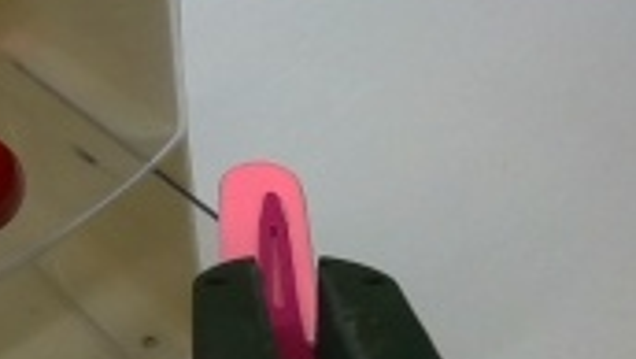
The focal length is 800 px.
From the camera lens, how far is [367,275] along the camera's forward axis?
0.347 feet

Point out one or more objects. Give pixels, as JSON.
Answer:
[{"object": "small pink bar", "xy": [268, 257]}]

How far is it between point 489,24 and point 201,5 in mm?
152

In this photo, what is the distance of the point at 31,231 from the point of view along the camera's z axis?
16.1 cm

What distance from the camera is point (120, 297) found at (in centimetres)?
26.3

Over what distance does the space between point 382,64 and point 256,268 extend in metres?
0.305

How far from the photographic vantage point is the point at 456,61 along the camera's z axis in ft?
1.338

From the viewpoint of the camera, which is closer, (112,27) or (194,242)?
(112,27)

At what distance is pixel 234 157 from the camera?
34.8 cm

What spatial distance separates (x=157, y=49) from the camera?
6.92 inches

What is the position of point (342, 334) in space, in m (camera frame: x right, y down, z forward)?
(0.003, 0.017, 0.089)

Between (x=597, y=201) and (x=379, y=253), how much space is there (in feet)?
0.303

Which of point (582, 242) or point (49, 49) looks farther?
point (582, 242)

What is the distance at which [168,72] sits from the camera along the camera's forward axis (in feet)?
0.583

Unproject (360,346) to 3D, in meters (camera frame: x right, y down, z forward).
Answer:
(0.004, 0.018, 0.085)

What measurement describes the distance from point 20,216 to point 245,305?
0.294ft

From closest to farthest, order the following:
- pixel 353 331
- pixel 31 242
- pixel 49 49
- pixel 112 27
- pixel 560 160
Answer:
pixel 353 331 → pixel 31 242 → pixel 112 27 → pixel 49 49 → pixel 560 160

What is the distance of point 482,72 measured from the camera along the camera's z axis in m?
0.401
